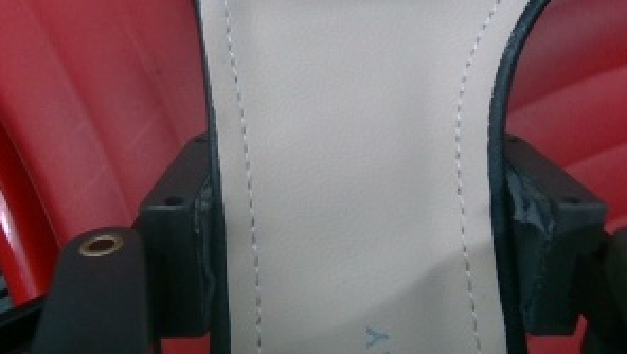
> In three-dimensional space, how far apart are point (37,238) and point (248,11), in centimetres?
7.7 centimetres.
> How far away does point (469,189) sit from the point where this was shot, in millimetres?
81 millimetres.
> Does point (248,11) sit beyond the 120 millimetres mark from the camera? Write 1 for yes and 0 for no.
0
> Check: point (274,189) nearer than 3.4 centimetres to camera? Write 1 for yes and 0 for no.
0
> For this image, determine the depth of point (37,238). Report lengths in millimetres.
110 millimetres.
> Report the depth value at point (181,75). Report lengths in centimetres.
11.4 centimetres.
